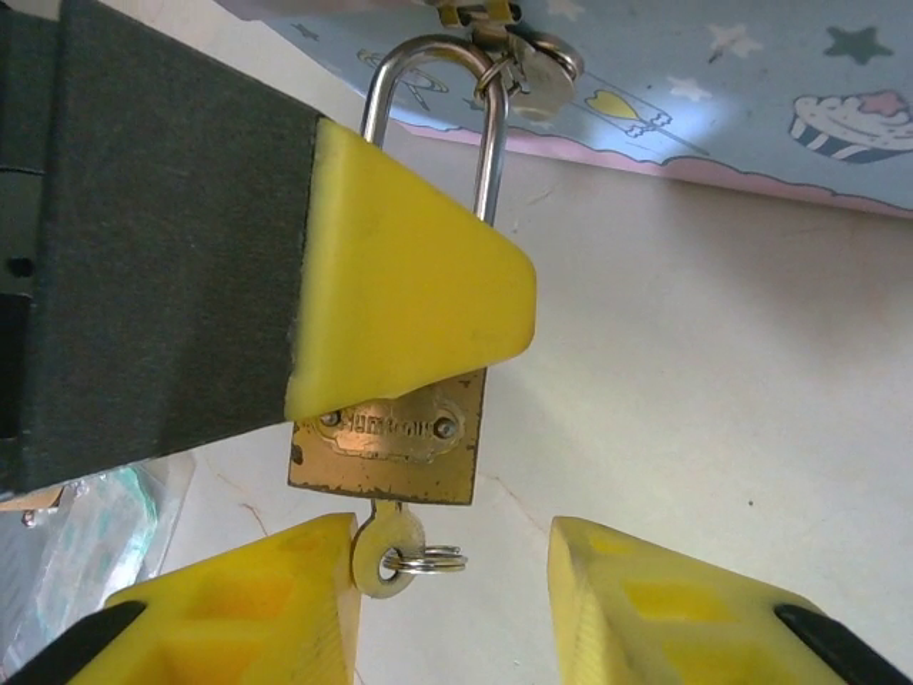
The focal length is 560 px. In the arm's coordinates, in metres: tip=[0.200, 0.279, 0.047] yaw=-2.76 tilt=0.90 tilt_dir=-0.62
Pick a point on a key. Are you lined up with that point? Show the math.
Key: pixel (387, 548)
Going straight down, the gripper lands at: (461, 543)
Gap right in the picture: about -0.006 m
Gap up in the picture: about 0.000 m
Picture right, in the arm's axes = (cos(yaw), sin(yaw)) = (cos(-2.76), sin(-2.76)) = (-0.928, -0.372)
Picture up, in the arm's axes = (-sin(yaw), cos(yaw)) = (0.372, -0.928)
Move = gap right * picture right + gap up * picture up = -0.006 * (-0.928, -0.372) + 0.000 * (0.372, -0.928) = (0.006, 0.002) m
New position = tip + move = (0.200, 0.279) + (0.006, 0.002) = (0.206, 0.281) m
Length of the move = sqrt(0.006^2 + 0.002^2) = 0.006 m
Lined up (within 0.02 m)? 0.006 < 0.02, so yes
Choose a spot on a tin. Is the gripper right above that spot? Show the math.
Tin: pixel (713, 100)
Going straight down, the gripper lands at: (461, 543)
Gap right in the picture: about 0.047 m
Gap up in the picture: about 0.066 m
Picture right, in the arm's axes = (cos(yaw), sin(yaw)) = (cos(-2.76), sin(-2.76)) = (-0.928, -0.372)
Picture up, in the arm's axes = (-sin(yaw), cos(yaw)) = (0.372, -0.928)
Move = gap right * picture right + gap up * picture up = 0.047 * (-0.928, -0.372) + 0.066 * (0.372, -0.928) = (-0.019, -0.079) m
New position = tip + move = (0.200, 0.279) + (-0.019, -0.079) = (0.181, 0.200) m
Length of the move = sqrt((-0.019)^2 + (-0.079)^2) = 0.081 m
Lined up (within 0.02 m)? 0.081 >= 0.02, so no
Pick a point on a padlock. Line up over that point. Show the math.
Padlock: pixel (383, 441)
Going straight down, the gripper lands at: (461, 543)
Gap right in the picture: about -0.003 m
Gap up in the picture: about 0.016 m
Picture right, in the arm's axes = (cos(yaw), sin(yaw)) = (cos(-2.76), sin(-2.76)) = (-0.928, -0.372)
Picture up, in the arm's axes = (-sin(yaw), cos(yaw)) = (0.372, -0.928)
Move = gap right * picture right + gap up * picture up = -0.003 * (-0.928, -0.372) + 0.016 * (0.372, -0.928) = (0.009, -0.014) m
New position = tip + move = (0.200, 0.279) + (0.009, -0.014) = (0.209, 0.265) m
Length of the move = sqrt(0.009^2 + (-0.014)^2) = 0.017 m
Lined up before moving (within 0.02 m)? 0.017 < 0.02, so yes
